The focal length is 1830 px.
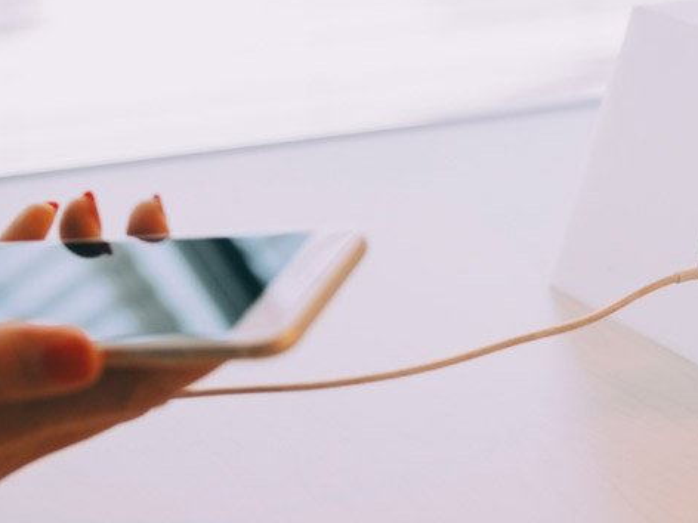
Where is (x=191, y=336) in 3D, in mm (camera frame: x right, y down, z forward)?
(-51, 24, 605)

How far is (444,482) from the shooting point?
0.75 metres

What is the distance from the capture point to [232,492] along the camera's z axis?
76 cm

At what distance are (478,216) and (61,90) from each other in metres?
1.28

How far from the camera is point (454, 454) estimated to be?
2.55ft

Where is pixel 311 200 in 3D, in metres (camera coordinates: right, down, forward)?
(-0.02, -0.04, 1.10)

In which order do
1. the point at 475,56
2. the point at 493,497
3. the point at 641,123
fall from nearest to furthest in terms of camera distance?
the point at 493,497 → the point at 641,123 → the point at 475,56

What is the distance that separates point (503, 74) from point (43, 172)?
1.44 meters

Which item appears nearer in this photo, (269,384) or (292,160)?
(269,384)

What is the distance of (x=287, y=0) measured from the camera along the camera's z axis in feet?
7.66

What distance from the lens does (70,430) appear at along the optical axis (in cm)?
63

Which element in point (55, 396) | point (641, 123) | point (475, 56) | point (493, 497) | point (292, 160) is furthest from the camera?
point (475, 56)

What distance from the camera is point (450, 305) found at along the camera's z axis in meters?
0.93

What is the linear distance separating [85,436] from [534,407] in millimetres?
243

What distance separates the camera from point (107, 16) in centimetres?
225

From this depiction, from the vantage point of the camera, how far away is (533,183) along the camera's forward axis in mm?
1122

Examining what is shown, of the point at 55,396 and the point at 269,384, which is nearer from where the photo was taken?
the point at 55,396

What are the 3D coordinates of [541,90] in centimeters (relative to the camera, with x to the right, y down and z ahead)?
(27, -24, 258)

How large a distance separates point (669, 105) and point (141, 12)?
146 cm

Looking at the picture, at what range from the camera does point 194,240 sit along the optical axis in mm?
698

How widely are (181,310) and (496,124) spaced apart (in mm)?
653

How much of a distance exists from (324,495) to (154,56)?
1.59 meters
